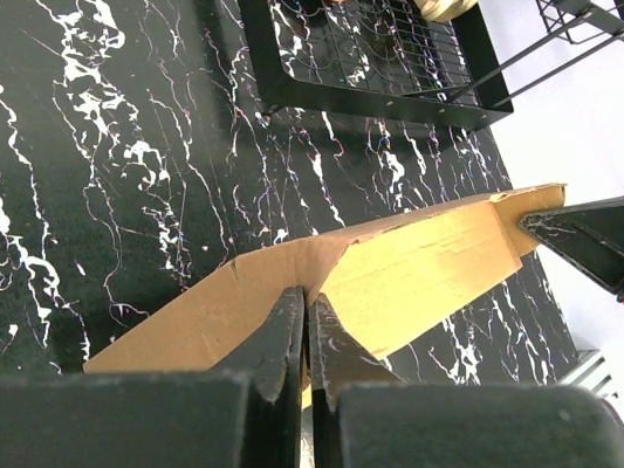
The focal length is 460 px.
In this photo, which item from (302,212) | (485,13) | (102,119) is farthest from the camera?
(485,13)

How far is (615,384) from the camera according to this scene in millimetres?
734

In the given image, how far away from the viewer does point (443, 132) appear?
668 mm

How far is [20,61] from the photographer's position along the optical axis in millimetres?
364

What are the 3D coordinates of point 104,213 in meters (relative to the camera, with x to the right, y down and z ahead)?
(-0.167, -0.016, 0.367)

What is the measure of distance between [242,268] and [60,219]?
0.823 feet

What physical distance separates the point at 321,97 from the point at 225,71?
10.3cm

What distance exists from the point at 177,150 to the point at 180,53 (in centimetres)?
10.8

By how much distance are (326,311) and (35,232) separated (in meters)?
0.302

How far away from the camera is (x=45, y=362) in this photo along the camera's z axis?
0.315 metres

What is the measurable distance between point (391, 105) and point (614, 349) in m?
0.553

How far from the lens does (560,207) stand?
0.324 metres

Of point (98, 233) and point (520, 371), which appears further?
point (520, 371)

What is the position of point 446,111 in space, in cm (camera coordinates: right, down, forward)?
(17.4, -15.8, 58.9)

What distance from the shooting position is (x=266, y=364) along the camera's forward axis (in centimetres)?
8.3

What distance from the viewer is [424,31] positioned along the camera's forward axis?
2.356 ft

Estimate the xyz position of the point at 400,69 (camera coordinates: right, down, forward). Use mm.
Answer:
(127, -236, 654)

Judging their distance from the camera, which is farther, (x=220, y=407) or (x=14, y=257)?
(x=14, y=257)

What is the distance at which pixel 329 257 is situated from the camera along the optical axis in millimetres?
132

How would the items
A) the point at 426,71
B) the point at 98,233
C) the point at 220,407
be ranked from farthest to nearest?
the point at 426,71 > the point at 98,233 > the point at 220,407

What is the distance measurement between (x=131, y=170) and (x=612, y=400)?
79.5 centimetres

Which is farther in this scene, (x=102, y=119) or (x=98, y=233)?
(x=102, y=119)

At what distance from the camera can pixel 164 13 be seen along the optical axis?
45.4 centimetres
